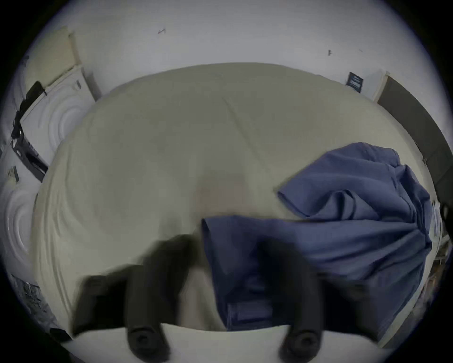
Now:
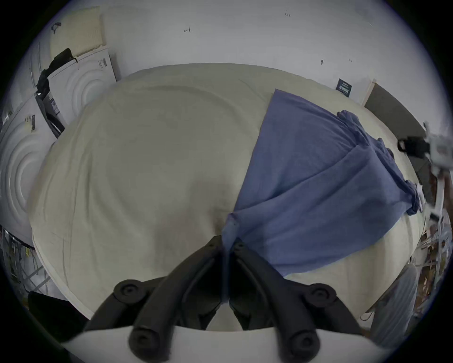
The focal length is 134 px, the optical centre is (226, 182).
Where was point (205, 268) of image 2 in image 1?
on the gripper
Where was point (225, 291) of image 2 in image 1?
moved
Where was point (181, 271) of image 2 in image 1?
on the gripper
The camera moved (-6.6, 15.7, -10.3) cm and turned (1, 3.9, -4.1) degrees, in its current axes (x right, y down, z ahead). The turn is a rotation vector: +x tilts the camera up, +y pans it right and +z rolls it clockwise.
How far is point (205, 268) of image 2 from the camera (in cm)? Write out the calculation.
Same point in image 1: it moves with the camera, so can't triangulate
Depth by eye ≈ 6.8 cm
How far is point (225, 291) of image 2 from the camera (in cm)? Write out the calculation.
Same point in image 1: it moved, so can't triangulate
Depth by eye ≈ 8.4 cm
